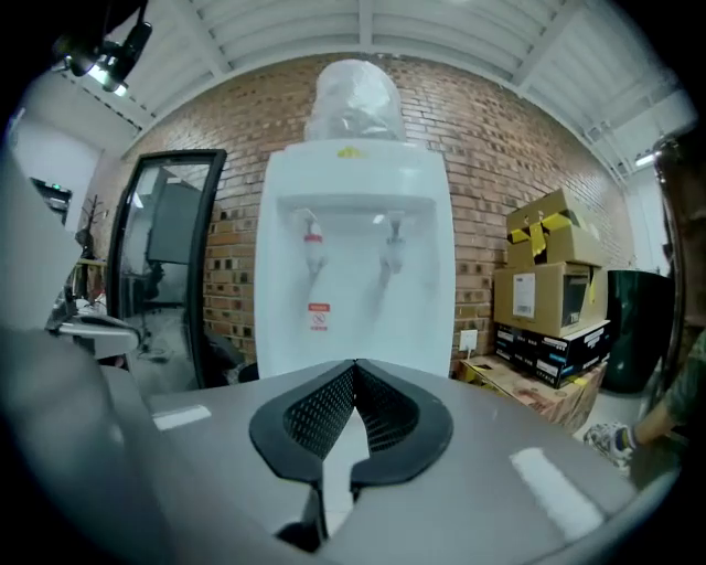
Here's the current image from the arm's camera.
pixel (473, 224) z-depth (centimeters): 64.5
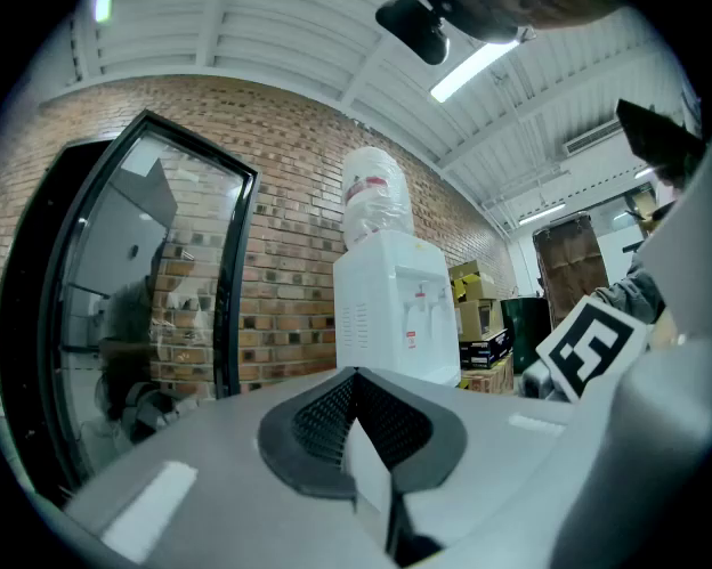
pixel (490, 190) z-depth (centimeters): 311.6
